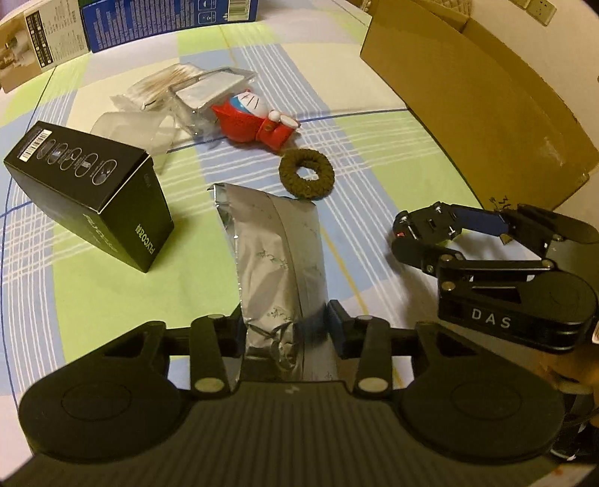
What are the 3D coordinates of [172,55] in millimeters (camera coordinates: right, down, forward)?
(-162, -246, 294)

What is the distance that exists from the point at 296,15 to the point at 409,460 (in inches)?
22.98

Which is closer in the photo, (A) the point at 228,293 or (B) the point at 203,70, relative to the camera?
(A) the point at 228,293

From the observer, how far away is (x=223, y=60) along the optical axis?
0.299 meters

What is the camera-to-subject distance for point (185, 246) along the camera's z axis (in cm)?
19.1

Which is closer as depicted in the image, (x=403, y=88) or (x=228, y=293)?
(x=228, y=293)

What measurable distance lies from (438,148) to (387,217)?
0.143 meters

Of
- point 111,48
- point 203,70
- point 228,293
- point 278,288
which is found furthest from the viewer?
point 111,48

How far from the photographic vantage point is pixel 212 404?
0.175 feet

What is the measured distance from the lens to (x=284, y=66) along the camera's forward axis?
309mm

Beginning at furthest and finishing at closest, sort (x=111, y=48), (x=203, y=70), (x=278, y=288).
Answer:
(x=111, y=48) → (x=203, y=70) → (x=278, y=288)

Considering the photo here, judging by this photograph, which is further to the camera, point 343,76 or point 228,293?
point 343,76

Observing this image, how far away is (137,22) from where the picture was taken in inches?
11.04

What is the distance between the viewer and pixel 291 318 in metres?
0.118

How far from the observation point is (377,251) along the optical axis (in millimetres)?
213

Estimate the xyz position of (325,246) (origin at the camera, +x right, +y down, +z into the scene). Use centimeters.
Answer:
(2.5, 0.7, 20.8)

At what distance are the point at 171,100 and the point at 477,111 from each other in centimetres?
30.2

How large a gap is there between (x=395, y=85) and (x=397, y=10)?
10.9cm

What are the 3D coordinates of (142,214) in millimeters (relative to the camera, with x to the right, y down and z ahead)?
(-87, -14, 146)

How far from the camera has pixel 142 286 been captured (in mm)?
173

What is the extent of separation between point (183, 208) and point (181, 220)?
11 millimetres

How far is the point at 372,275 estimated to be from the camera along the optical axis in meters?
0.203

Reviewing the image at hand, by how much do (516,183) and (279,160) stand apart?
23.3cm
